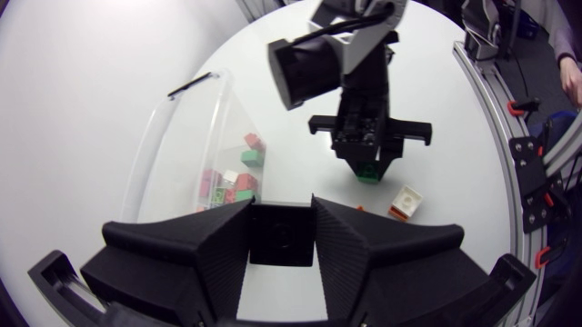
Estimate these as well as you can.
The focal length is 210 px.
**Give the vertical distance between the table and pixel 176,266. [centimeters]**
28

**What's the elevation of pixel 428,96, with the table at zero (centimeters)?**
0

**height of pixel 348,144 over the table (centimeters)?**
15

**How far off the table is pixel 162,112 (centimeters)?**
16

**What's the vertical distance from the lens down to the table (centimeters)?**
32

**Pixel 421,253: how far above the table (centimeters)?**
26

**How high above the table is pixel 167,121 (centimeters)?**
15

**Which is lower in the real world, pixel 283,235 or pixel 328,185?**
pixel 328,185

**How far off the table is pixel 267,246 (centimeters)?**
22

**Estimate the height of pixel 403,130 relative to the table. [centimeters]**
10

